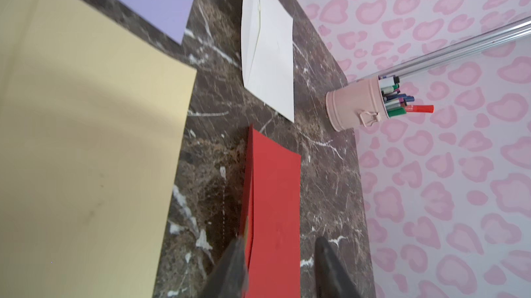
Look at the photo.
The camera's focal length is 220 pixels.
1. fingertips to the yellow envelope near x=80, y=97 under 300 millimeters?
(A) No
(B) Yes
(B)
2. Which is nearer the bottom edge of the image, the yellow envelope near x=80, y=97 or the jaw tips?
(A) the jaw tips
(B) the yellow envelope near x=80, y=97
(A)
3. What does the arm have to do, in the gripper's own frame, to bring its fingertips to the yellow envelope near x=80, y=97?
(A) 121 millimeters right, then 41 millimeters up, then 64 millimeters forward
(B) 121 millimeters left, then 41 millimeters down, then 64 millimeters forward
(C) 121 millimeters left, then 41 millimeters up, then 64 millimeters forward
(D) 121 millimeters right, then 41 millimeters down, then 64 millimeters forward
(C)
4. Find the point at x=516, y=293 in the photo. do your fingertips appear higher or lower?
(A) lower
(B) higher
(B)
